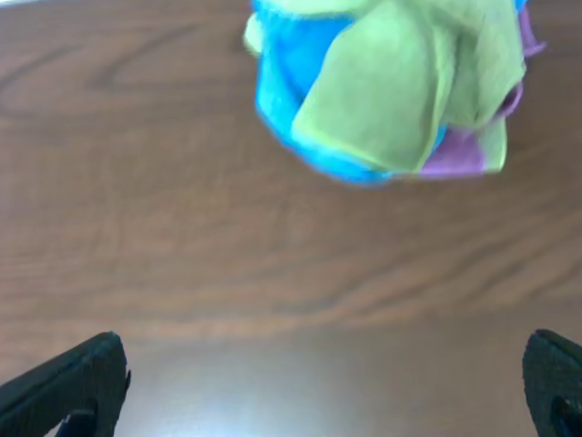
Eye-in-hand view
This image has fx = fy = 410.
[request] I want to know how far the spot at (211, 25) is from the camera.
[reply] 379 mm
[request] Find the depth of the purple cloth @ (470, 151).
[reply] 285 mm
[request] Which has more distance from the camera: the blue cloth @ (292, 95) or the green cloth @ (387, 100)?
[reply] the blue cloth
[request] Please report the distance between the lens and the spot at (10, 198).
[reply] 375 mm
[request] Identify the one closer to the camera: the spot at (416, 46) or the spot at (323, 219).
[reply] the spot at (416, 46)
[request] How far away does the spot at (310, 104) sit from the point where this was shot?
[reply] 250 mm
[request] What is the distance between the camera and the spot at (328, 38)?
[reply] 260 mm
